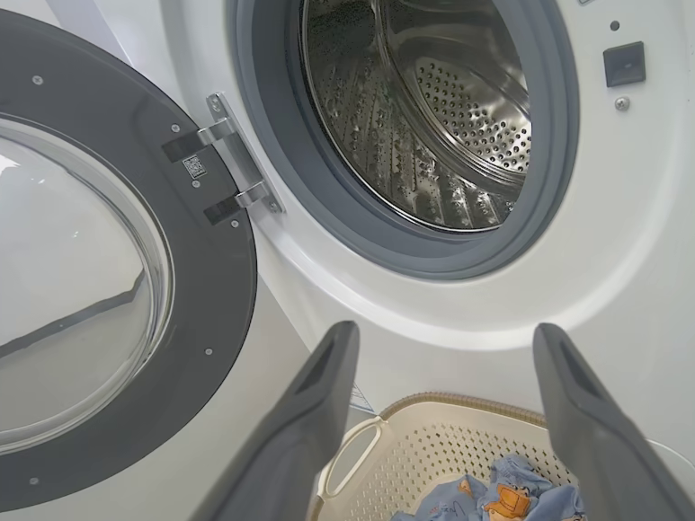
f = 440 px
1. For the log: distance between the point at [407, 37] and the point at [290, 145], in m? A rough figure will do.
It's about 0.33 m.
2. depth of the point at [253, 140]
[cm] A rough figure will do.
Around 52 cm.
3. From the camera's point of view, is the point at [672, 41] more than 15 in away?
Nope.
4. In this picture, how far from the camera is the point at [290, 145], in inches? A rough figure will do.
Somewhere near 20 in.
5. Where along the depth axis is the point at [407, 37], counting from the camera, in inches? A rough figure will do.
28 in from the camera.
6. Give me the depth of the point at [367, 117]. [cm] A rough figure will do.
Roughly 62 cm from the viewpoint.
